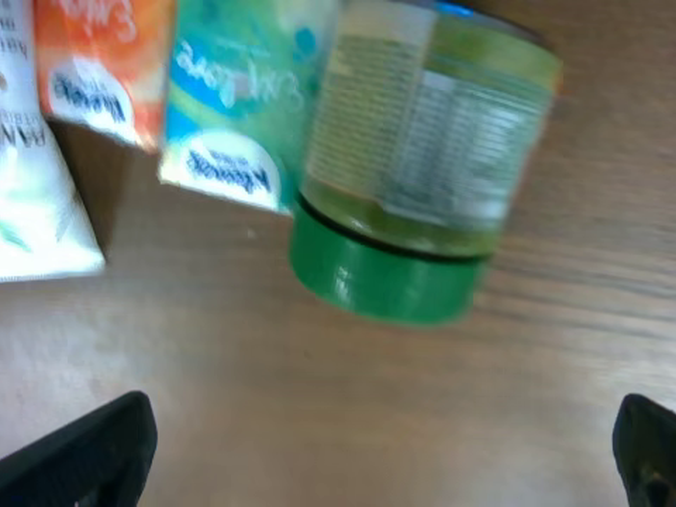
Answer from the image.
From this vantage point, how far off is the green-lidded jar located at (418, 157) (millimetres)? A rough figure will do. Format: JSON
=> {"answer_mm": 115}
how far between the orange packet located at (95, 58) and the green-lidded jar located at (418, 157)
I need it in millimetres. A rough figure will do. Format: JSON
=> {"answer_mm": 117}
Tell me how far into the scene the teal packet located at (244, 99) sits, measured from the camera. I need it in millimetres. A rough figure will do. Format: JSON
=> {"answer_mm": 153}
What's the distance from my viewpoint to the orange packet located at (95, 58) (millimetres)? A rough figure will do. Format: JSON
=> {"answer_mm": 158}
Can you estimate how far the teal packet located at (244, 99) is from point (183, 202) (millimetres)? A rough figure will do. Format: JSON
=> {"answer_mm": 68}
